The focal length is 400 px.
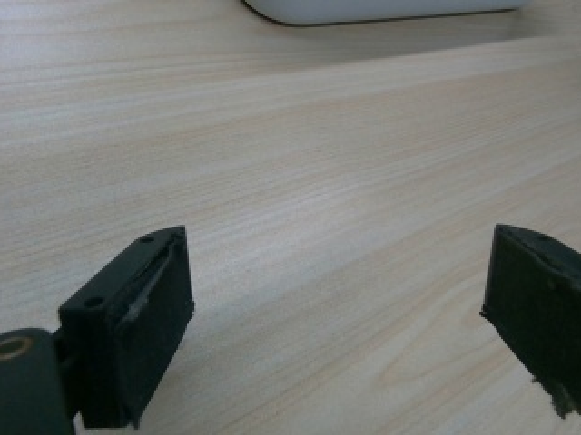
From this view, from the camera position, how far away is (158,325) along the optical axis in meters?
0.079

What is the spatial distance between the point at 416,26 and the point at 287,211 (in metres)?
0.199

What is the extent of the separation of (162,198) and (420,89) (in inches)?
6.78

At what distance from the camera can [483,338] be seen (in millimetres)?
161

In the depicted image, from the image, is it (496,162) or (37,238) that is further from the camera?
(496,162)

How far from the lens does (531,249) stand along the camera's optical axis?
0.078m

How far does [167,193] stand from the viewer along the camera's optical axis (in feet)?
0.485

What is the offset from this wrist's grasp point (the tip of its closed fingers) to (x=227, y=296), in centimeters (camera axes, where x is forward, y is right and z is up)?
(2.3, -3.6, -1.9)

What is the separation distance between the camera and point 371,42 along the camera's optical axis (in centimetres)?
24.6

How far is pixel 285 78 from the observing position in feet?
0.660

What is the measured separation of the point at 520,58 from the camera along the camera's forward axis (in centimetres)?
31.2

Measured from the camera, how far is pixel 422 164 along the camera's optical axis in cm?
20.4

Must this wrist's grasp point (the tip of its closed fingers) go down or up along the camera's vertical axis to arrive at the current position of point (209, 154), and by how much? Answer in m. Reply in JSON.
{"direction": "up", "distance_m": 0.033}

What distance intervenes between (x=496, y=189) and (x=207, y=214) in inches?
6.32

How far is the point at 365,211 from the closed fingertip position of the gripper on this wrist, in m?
0.065

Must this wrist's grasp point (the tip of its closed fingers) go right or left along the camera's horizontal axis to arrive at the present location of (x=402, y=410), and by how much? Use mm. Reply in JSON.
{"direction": "right", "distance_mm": 24}

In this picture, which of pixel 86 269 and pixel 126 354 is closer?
pixel 126 354

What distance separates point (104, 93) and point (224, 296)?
96mm

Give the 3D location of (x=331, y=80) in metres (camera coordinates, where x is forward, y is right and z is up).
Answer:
(0.213, 0.022, 0.075)

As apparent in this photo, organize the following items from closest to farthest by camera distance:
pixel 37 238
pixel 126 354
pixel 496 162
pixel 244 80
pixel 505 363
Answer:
pixel 126 354
pixel 37 238
pixel 505 363
pixel 244 80
pixel 496 162

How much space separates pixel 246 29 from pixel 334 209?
0.371ft

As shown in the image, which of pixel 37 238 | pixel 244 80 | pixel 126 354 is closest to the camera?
pixel 126 354

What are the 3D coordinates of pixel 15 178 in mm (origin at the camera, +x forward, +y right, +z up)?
(132, -90, 13)

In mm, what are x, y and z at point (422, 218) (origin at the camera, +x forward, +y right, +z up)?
(184, 62, 0)

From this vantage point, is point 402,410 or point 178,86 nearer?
point 402,410

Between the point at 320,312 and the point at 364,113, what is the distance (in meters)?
0.115

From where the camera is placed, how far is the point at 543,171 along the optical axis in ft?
0.788
